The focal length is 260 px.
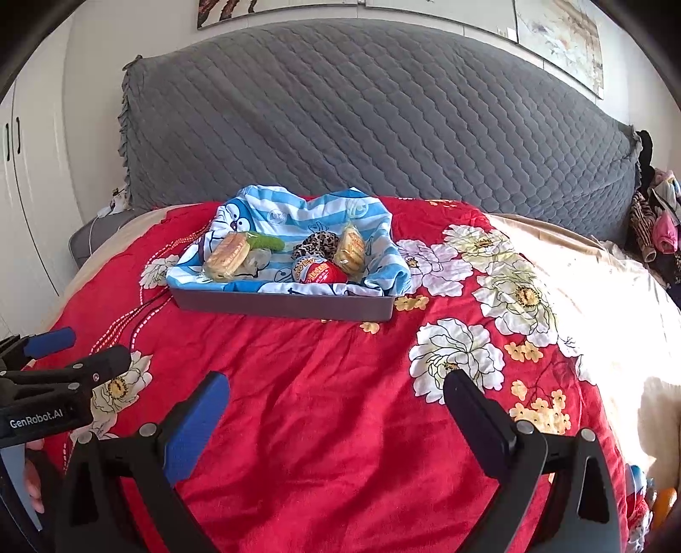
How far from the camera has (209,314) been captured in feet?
1.050

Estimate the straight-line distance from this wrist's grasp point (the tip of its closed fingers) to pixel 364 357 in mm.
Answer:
135

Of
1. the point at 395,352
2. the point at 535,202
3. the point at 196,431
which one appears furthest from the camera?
the point at 535,202

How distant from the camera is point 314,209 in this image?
42.7 cm

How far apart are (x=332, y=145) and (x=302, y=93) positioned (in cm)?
17.4

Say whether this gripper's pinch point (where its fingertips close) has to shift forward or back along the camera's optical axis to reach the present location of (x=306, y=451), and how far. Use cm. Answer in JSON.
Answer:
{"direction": "forward", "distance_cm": 5.4}

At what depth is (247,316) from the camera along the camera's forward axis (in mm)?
315

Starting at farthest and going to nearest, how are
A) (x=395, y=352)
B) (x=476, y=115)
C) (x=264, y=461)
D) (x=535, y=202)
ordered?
(x=535, y=202), (x=476, y=115), (x=395, y=352), (x=264, y=461)

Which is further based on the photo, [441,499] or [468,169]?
[468,169]

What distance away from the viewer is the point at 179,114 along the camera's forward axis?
0.522 meters

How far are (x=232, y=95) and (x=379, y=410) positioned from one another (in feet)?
2.594

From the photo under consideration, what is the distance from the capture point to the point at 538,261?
16.55 inches

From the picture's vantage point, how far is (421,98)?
0.515m

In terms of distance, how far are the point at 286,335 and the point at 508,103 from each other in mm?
845

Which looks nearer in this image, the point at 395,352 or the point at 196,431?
the point at 196,431

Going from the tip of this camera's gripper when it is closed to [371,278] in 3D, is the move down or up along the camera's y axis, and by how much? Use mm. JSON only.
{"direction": "up", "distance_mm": 56}

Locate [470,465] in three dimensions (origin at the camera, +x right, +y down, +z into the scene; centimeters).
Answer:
(10.5, 13.5, 15.7)

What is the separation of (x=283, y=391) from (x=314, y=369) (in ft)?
0.122

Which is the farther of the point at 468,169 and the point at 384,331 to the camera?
the point at 468,169

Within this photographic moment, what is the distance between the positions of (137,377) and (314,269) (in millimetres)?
260

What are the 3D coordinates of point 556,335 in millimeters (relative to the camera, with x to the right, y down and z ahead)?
(269, 47, 236)

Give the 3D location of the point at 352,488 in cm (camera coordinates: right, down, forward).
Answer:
(1.1, 14.4, 15.9)

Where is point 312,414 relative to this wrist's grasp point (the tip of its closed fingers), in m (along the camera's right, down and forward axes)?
(-0.024, 0.066, 0.082)

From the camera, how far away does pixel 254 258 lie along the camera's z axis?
345mm

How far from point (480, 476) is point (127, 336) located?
0.434 meters

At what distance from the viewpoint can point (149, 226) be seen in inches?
20.81

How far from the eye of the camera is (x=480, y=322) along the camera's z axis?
10.74 inches
